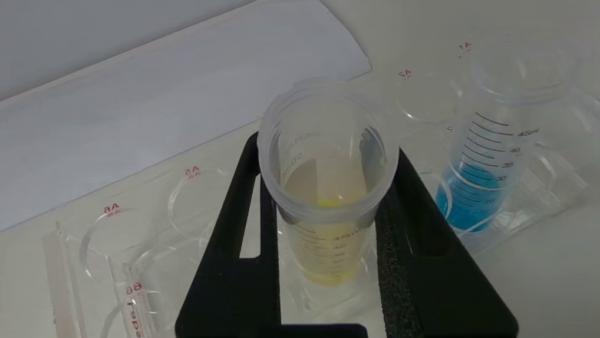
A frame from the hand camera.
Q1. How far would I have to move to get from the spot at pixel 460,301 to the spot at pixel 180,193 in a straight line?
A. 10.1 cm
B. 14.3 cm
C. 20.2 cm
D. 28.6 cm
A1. C. 20.2 cm

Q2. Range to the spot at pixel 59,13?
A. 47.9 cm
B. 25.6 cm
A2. B. 25.6 cm

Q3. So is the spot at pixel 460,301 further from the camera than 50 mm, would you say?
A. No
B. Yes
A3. B. Yes

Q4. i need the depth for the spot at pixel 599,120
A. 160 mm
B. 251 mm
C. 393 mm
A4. B. 251 mm

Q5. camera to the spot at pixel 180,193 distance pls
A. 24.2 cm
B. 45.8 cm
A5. A. 24.2 cm

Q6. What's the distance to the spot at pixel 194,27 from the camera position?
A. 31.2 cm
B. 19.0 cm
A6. A. 31.2 cm

